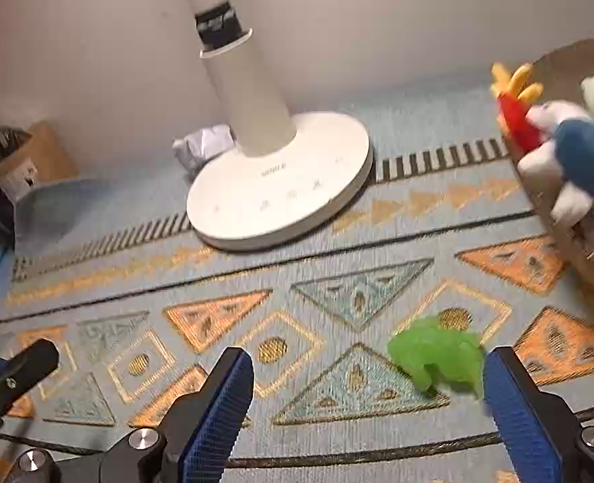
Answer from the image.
[request] How far away from the viewer does the green toy located at [438, 356] sit (centimeters)? Just the number.
[reply] 17.2
[request] Need depth of point [503, 296] from the camera. Measure in centimeters. Just the number.
[reply] 19.8
[request] Which has more distance from the camera: point [189, 466] or point [454, 50]?
[reply] point [454, 50]
